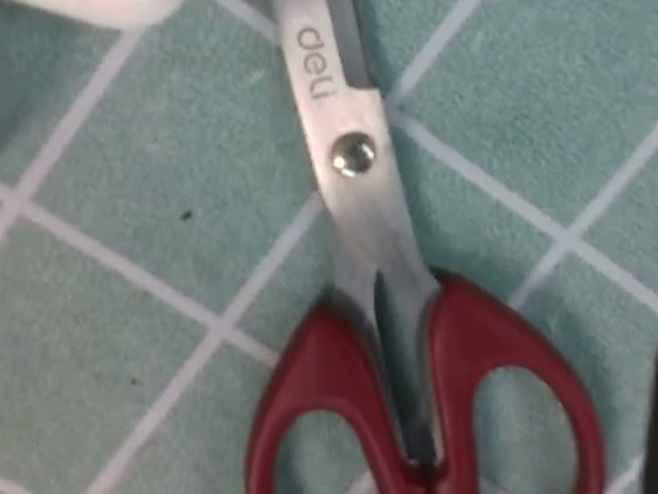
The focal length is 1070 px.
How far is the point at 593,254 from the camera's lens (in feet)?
0.605

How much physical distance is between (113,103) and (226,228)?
0.090 feet

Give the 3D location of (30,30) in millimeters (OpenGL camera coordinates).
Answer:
(-46, 34, -170)

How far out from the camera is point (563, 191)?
0.180 m

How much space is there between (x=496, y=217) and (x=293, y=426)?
53 millimetres

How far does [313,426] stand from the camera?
0.647 ft

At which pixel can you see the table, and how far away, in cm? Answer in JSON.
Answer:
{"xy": [646, 78], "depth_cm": 17.3}

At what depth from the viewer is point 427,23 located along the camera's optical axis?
17.0cm

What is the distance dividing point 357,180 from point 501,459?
63mm

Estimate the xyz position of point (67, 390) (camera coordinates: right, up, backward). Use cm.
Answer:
(-4.5, -2.5, -19.3)

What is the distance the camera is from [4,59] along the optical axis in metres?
0.172

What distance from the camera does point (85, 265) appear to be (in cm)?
18.5

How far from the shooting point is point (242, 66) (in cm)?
17.3

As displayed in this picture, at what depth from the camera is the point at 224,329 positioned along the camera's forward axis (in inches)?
7.46
